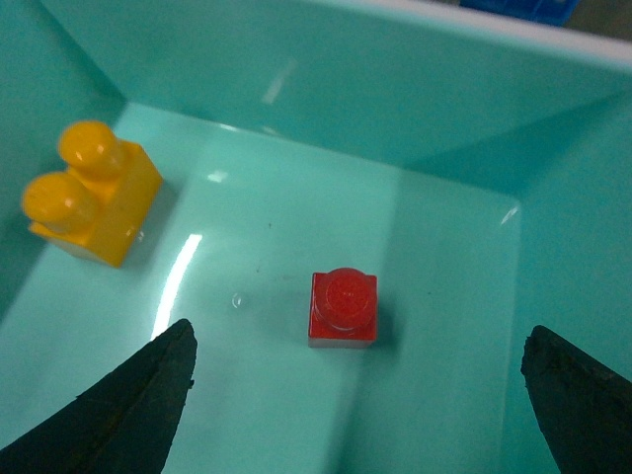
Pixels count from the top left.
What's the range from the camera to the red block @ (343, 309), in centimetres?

approximately 15.9 cm

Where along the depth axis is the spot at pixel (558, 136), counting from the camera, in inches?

approximately 7.5 in

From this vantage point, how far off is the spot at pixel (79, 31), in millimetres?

approximately 215 mm

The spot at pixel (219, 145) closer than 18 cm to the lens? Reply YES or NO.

NO

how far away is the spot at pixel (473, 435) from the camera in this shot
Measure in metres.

approximately 0.192 m

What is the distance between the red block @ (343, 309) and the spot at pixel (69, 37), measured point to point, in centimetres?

approximately 21.5 cm

